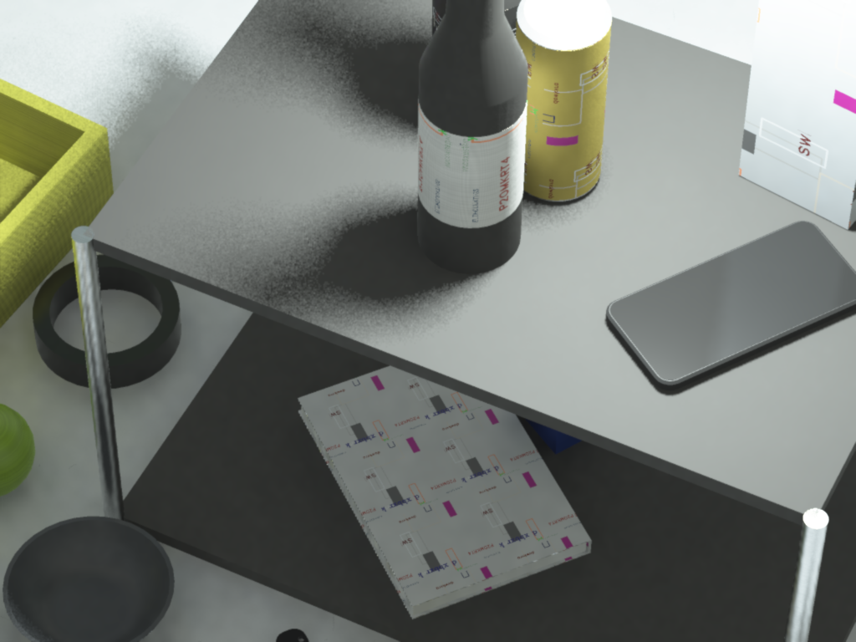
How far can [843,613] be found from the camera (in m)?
2.056

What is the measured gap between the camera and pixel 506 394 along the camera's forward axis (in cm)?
181.9

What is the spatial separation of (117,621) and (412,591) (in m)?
0.187

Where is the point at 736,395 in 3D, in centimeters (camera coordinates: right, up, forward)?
(17.2, -4.2, 182.0)

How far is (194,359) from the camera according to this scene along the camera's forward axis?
2.198 m

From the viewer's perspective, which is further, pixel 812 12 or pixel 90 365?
pixel 90 365

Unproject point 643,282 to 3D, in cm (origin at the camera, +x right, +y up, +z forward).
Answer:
(12.3, 2.2, 187.3)

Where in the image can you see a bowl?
[89,583]

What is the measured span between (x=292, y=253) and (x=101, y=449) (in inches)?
9.15

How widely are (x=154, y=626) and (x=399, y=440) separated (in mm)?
213

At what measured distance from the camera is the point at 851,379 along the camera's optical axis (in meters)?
1.828

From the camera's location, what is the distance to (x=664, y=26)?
240.4cm

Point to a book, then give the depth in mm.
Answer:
(441,486), 2099 mm

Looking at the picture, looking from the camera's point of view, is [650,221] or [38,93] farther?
[38,93]

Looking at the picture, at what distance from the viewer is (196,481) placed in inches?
83.41

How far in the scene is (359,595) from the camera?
2.062m

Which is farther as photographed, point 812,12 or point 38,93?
point 38,93

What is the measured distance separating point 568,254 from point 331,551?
12.07 inches

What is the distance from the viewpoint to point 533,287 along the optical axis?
6.133 feet
